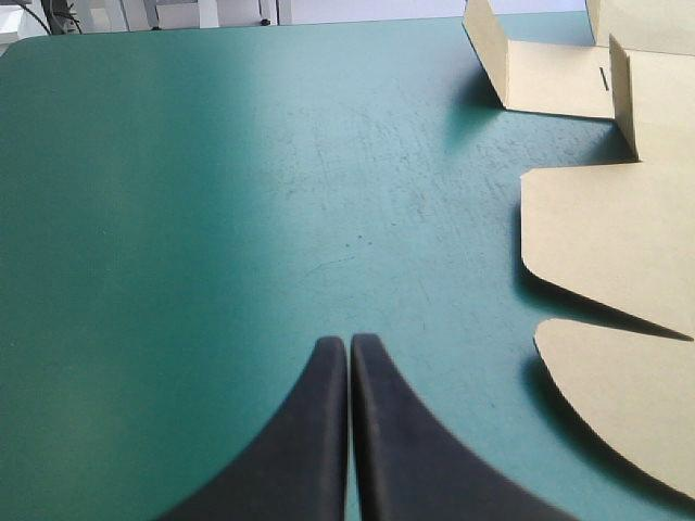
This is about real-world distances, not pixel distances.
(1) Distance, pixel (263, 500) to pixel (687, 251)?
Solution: 42.4 cm
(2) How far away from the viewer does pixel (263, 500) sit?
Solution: 6.2 cm
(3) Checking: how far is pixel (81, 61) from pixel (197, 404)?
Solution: 50.8 cm
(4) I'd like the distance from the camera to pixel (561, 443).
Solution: 28.7 cm
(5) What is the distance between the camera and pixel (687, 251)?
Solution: 39.6 cm
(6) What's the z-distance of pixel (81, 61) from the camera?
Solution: 64.4 cm
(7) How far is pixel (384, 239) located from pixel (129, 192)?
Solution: 21.8 cm
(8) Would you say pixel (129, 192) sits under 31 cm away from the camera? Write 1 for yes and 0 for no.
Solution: 0
